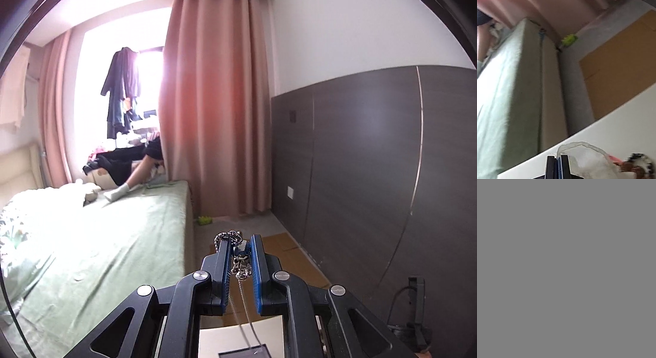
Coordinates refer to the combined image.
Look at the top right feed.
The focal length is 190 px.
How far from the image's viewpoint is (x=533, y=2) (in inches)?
54.83

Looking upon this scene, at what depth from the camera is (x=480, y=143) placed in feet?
1.989

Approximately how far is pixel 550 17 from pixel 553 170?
1538mm

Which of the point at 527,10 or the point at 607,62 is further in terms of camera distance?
the point at 527,10

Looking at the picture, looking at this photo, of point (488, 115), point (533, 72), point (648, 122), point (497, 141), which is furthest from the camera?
point (533, 72)

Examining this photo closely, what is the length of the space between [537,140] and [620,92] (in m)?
0.487

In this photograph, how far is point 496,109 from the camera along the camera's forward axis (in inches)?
27.15

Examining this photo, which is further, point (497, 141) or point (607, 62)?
point (607, 62)

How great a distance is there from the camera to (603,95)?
0.980 m

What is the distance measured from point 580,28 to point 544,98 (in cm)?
95.2

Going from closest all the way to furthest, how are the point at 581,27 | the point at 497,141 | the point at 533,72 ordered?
the point at 497,141 < the point at 533,72 < the point at 581,27

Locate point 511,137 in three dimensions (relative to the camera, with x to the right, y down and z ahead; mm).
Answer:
(-167, 144, 542)

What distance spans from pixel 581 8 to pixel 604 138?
4.516 feet

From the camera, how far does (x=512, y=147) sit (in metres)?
0.522

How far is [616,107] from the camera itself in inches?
34.26

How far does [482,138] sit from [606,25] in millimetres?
1194

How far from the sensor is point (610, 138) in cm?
26.4

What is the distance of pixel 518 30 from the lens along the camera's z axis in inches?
51.57

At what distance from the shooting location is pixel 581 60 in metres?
1.342

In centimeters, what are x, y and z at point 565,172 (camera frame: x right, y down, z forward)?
(0.0, 4.6, 9.8)

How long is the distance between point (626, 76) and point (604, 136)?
2.391ft

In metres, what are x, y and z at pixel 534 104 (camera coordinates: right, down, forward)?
(-0.131, 0.059, 0.766)

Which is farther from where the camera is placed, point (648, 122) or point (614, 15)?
point (614, 15)
